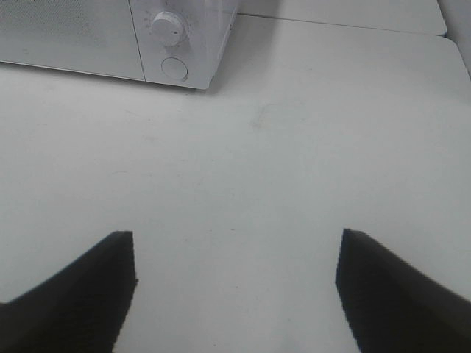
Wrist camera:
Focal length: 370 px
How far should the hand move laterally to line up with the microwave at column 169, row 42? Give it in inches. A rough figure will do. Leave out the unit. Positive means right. -3
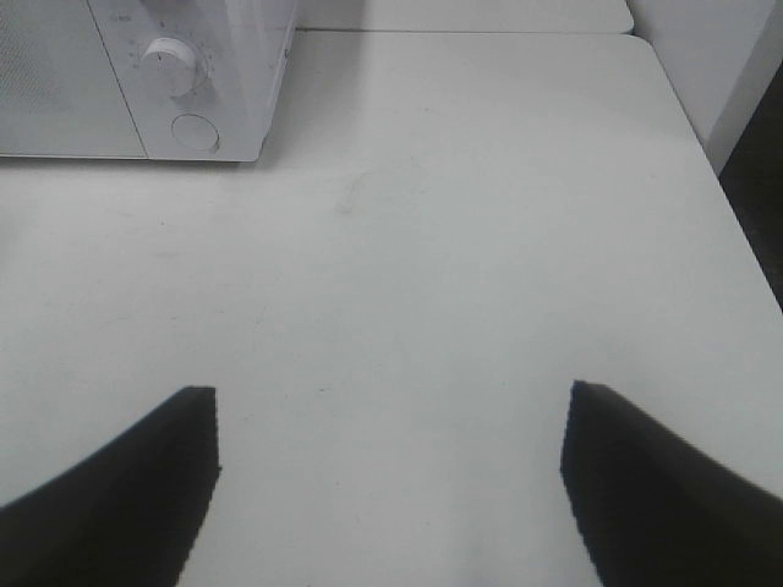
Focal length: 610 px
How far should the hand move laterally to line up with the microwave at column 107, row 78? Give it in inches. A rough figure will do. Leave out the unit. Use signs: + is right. -8
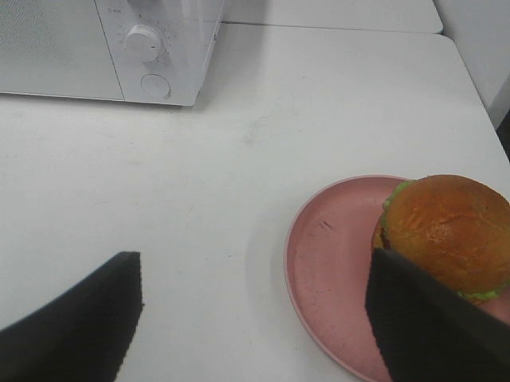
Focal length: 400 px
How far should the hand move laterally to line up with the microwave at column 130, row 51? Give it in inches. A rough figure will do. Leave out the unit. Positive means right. -5
